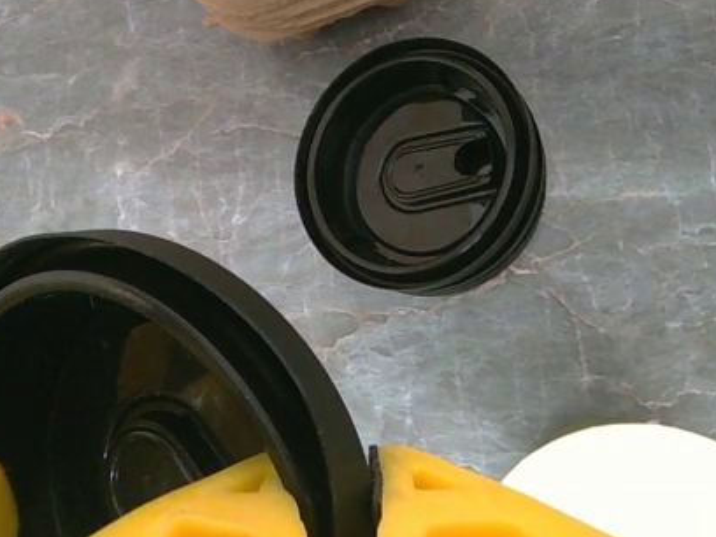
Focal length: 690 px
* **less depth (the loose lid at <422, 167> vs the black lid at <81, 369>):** The black lid
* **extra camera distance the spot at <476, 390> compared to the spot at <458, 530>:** 8.4 in
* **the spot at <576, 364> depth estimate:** 10.9 in
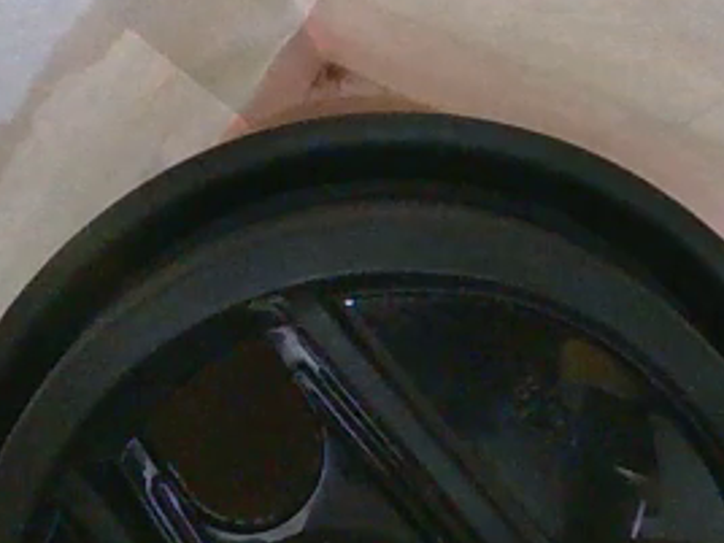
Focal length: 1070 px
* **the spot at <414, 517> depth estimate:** 3.3 in
